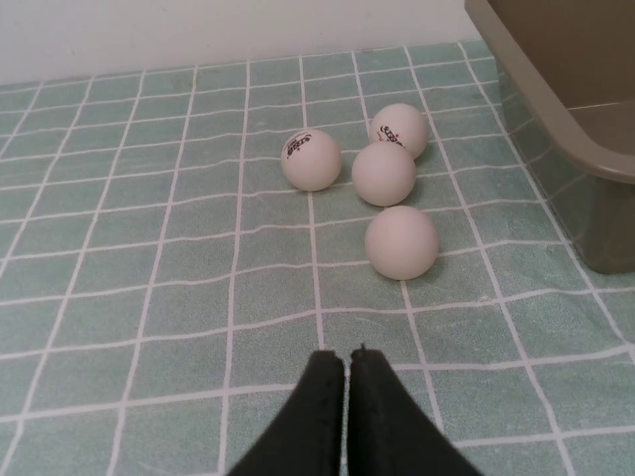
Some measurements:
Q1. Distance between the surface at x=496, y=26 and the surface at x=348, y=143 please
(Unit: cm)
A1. About 14.6 centimetres.

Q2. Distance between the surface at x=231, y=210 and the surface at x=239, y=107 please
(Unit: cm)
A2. About 13.7 centimetres.

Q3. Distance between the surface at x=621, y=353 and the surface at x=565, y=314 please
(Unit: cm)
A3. About 3.1 centimetres.

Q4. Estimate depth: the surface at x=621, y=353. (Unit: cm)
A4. About 27.5 centimetres.

